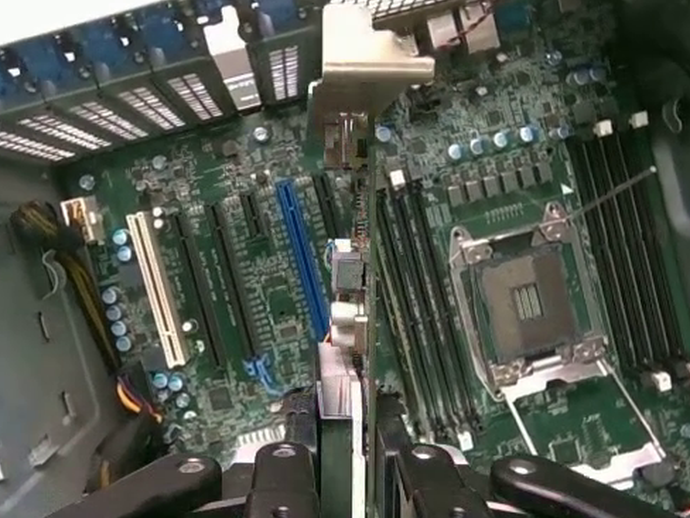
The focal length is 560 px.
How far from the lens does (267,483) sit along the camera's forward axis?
95 millimetres

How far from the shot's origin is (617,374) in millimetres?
331

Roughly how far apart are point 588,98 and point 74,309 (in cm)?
30.5

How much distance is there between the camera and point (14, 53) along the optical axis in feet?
0.61

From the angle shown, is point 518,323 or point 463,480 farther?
point 518,323

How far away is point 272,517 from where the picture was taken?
84 mm

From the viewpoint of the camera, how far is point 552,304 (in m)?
0.32

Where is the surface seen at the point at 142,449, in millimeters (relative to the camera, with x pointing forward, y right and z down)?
(257, -95, 90)

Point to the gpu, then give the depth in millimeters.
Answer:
(342, 324), 152 millimeters

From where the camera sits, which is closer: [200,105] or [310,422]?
[310,422]

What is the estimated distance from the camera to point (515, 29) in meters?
0.31

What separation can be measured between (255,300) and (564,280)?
6.92 inches

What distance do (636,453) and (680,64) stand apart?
19.6 centimetres

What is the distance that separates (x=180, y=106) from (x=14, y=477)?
0.17 meters

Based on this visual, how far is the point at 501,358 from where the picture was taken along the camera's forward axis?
12.67 inches

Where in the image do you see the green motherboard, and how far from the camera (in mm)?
(242, 310), 303 mm

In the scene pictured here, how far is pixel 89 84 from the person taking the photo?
0.20 m

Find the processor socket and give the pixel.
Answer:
(532,304)

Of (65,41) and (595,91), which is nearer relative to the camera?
(65,41)

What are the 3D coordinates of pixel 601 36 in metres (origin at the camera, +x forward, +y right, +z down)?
(0.320, 0.145, -0.126)
